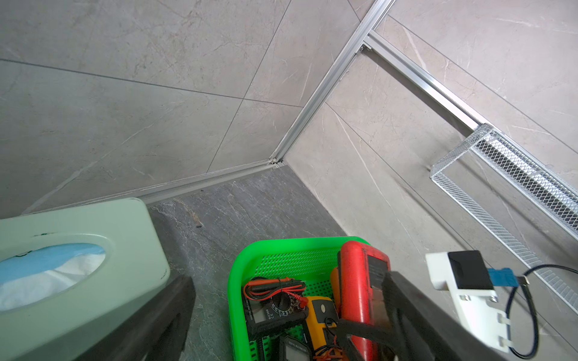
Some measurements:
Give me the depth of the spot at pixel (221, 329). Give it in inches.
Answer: 11.5 inches
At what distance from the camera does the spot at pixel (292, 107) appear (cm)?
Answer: 59.6 centimeters
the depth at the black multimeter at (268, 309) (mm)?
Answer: 300 millimeters
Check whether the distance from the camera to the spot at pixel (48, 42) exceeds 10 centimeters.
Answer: Yep
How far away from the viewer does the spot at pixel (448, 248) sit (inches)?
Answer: 20.8 inches
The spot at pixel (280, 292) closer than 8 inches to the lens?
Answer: Nope
